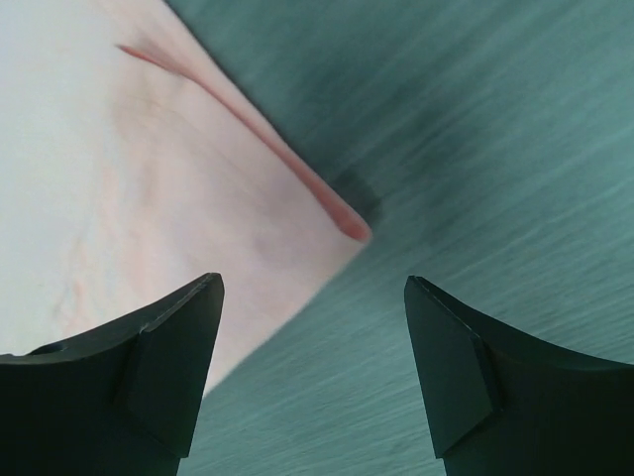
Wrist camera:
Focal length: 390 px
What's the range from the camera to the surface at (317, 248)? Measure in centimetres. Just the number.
17.9
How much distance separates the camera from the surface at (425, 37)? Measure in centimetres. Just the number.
13.5
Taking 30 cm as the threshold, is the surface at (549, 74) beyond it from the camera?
No.
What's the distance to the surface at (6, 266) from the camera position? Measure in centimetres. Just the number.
26.4
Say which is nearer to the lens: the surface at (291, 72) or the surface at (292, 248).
surface at (291, 72)
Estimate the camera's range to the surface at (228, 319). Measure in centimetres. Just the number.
21.3
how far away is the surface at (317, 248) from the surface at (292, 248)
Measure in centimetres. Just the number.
1.3
